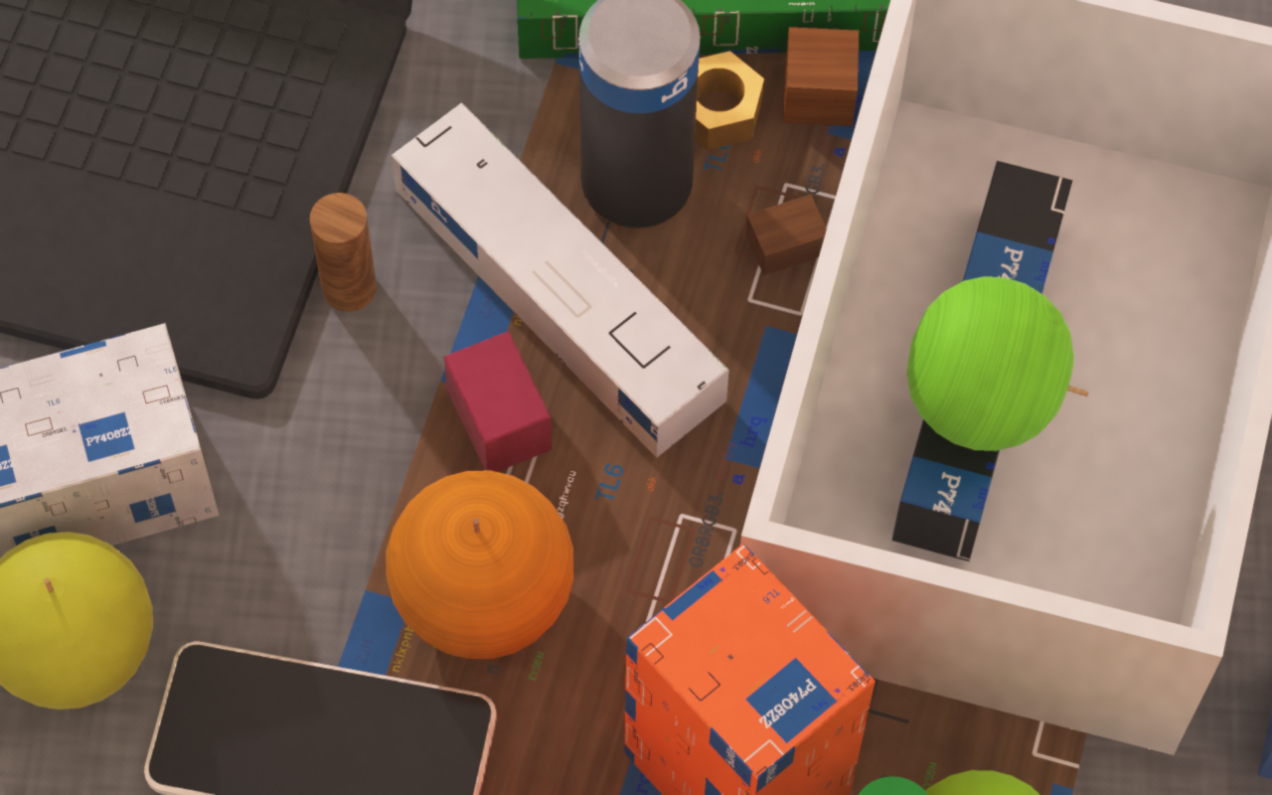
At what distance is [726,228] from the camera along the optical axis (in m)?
1.482

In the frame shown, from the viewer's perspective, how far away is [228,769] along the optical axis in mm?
1355

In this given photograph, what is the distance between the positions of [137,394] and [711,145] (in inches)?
12.20

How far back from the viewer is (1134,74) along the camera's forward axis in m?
1.437

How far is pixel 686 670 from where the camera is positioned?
123.7 centimetres

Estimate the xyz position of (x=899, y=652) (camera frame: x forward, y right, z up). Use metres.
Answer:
(1.350, 0.114, -0.110)

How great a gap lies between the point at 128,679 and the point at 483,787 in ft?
0.527

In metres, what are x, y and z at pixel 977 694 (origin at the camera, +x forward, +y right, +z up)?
(1.369, 0.149, -0.130)

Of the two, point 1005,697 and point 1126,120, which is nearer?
point 1005,697

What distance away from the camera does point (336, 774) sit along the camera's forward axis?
53.33 inches

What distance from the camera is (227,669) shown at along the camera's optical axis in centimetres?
137.5

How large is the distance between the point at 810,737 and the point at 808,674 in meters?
0.025

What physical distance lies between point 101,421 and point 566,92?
29.8 cm

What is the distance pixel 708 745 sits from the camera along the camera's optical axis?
1246 mm

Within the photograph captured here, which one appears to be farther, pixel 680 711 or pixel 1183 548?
pixel 1183 548

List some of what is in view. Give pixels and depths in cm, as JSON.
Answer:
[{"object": "box", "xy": [742, 692], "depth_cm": 123.3}, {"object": "cube", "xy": [821, 77], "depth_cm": 148.0}]

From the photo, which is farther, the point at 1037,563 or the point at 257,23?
the point at 257,23

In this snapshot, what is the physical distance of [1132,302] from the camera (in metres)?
1.463
